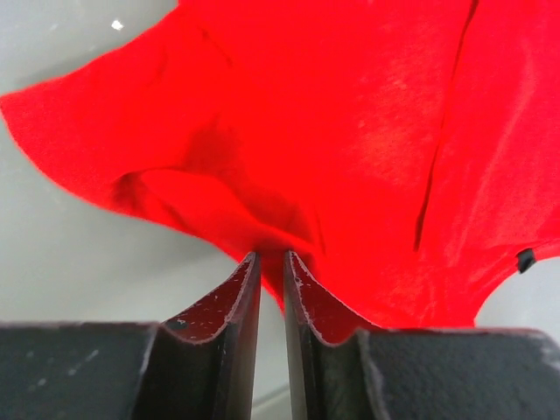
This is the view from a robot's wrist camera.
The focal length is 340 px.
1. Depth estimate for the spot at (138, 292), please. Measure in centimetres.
Somewhere near 16.8 cm.
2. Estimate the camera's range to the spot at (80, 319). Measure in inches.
Maybe 6.4 in.
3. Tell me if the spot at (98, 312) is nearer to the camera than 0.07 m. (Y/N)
N
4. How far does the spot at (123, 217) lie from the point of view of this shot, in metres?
The camera is 0.153 m from the spot at (123, 217).
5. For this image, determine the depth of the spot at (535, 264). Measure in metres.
Maybe 0.314 m.
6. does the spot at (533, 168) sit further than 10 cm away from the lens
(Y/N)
Y
